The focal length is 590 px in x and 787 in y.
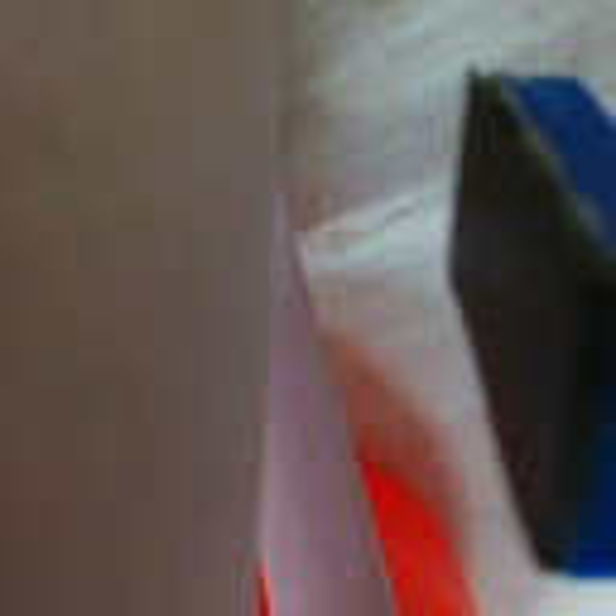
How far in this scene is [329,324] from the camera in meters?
0.112

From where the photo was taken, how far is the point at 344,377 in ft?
0.385

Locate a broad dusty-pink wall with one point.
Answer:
(132,291)

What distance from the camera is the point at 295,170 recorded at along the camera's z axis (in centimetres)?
9.9
